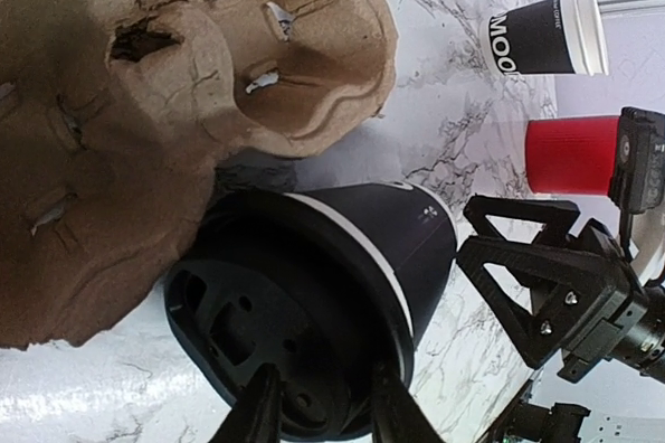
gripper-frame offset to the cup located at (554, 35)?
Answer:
right: 21.2 centimetres / up: 9.1 centimetres / forward: 25.2 centimetres
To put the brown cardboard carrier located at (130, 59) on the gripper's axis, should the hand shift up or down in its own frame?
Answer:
up
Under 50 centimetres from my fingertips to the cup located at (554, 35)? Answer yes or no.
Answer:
yes
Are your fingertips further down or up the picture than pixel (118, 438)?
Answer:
up
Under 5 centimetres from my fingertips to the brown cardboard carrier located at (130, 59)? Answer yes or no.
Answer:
no
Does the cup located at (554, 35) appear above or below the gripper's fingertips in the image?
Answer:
above
